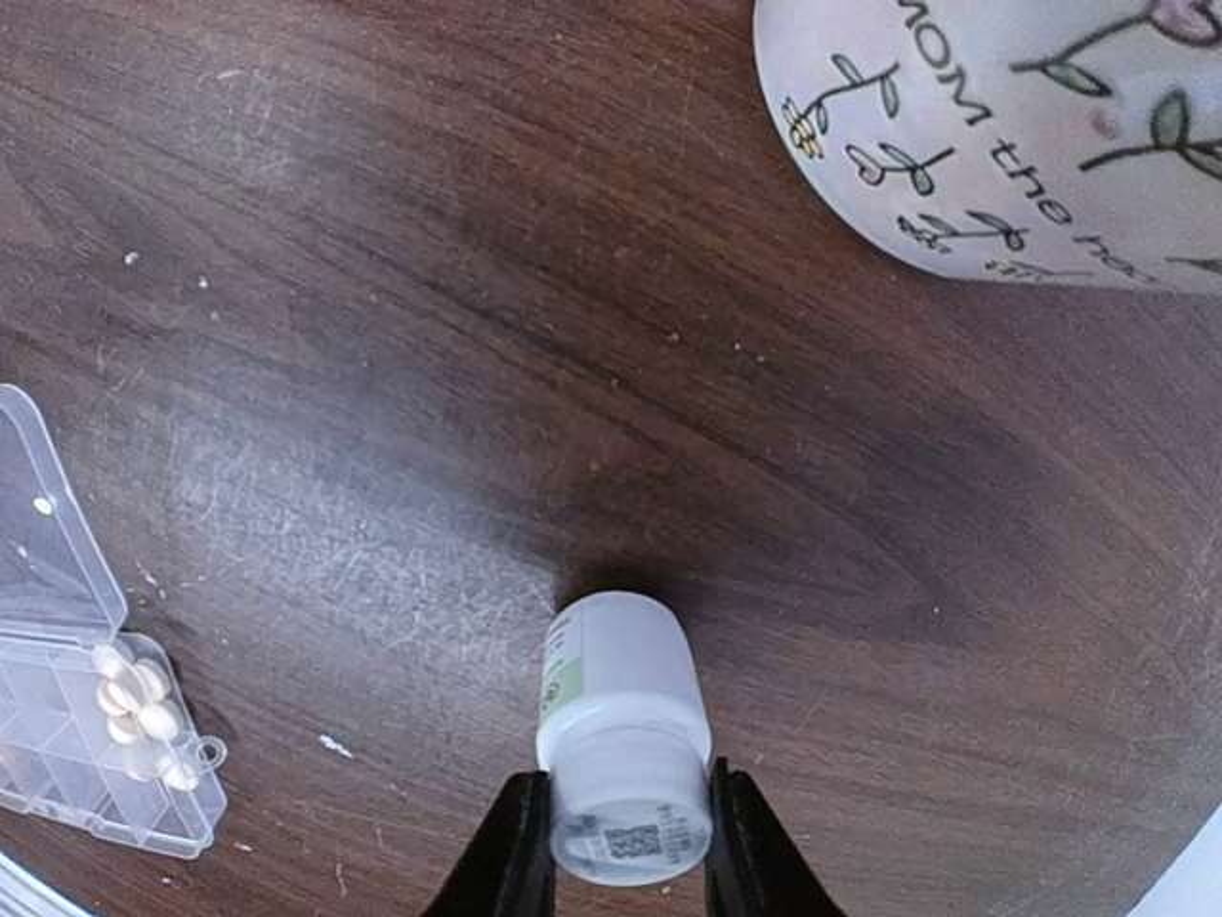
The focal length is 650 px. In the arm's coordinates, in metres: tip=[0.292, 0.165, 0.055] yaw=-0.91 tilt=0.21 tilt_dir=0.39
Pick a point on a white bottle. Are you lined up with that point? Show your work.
White bottle: pixel (625, 744)
Where the gripper would land: (630, 799)
Gap right in the image ≈ -0.001 m
Gap up in the image ≈ 0.012 m
Image right, in the arm's axes = (cos(yaw), sin(yaw)) = (cos(-0.91), sin(-0.91)) = (0.614, -0.790)
Image up, in the arm's axes = (-sin(yaw), cos(yaw)) = (0.790, 0.614)
Move = gap right × image right + gap up × image up = -0.001 × (0.614, -0.790) + 0.012 × (0.790, 0.614) = (0.009, 0.008) m
New position = tip + move = (0.292, 0.165) + (0.009, 0.008) = (0.301, 0.173) m
Distance to move = √(0.009² + 0.008²) = 0.012 m
Lined up (within 0.02 m)? 0.012 < 0.02, so yes
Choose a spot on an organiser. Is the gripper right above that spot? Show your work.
Organiser: pixel (146, 791)
Where the gripper would land: (630, 799)
Gap right in the image ≈ -0.135 m
Gap up in the image ≈ -0.045 m
Image right, in the arm's axes = (cos(yaw), sin(yaw)) = (cos(-0.91), sin(-0.91)) = (0.614, -0.790)
Image up, in the arm's axes = (-sin(yaw), cos(yaw)) = (0.790, 0.614)
Move = gap right × image right + gap up × image up = -0.135 × (0.614, -0.790) + (-0.045) × (0.790, 0.614) = (-0.118, 0.079) m
New position = tip + move = (0.292, 0.165) + (-0.118, 0.079) = (0.174, 0.244) m
Distance to move = √((-0.118)² + 0.079²) = 0.142 m
Lined up (within 0.02 m)? 0.142 ≥ 0.02, so no
